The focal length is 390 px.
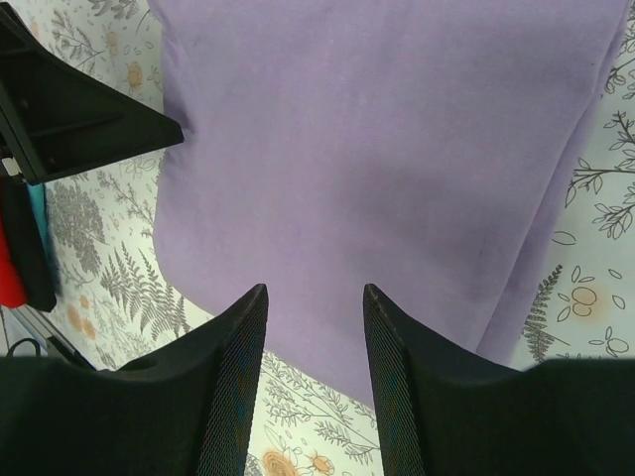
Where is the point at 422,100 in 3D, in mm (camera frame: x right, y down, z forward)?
(49, -67, 183)

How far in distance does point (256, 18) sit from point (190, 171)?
11.0cm

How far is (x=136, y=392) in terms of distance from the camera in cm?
4.5

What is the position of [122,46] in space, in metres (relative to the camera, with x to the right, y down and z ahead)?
(-0.155, -0.155, 0.305)

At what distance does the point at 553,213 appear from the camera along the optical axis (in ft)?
0.539

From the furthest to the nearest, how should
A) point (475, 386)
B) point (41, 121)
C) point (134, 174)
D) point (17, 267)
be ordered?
point (17, 267), point (134, 174), point (41, 121), point (475, 386)

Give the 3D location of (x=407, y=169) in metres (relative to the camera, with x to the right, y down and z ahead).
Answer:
(0.044, -0.036, 0.191)

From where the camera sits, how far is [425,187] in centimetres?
18.9

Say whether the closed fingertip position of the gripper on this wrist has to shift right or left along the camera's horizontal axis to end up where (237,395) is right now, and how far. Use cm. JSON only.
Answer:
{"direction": "left", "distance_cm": 1.8}

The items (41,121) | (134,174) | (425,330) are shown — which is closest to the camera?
(425,330)

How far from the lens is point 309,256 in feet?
0.744

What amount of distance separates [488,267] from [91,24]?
14.15 inches

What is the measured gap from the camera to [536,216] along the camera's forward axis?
16.8cm

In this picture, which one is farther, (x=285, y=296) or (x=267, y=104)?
(x=285, y=296)

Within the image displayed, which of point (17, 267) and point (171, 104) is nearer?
point (171, 104)

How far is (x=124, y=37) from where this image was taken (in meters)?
0.301

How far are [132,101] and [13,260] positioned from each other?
363 mm

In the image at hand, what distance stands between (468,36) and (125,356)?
0.462m

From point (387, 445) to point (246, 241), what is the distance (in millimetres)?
178

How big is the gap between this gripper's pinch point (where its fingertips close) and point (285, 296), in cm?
10.2

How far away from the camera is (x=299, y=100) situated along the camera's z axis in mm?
208

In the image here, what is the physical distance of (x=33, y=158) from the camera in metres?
0.202

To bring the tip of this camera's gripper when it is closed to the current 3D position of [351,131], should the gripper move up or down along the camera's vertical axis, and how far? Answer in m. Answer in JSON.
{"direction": "up", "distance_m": 0.076}

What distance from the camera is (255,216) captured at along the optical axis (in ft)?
0.806

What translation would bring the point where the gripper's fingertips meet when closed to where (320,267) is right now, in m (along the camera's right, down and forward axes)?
(0.003, -0.005, 0.075)

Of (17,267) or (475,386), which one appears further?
(17,267)

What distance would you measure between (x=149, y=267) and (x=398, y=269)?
0.259m
